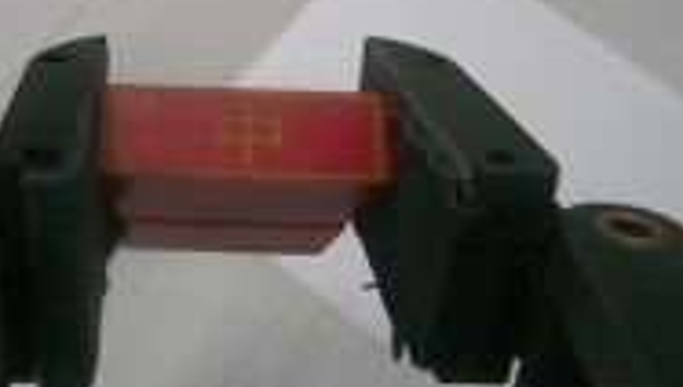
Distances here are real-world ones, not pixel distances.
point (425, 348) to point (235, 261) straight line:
10.8cm.
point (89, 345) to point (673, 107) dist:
19.6cm.
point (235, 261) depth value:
19.2cm.
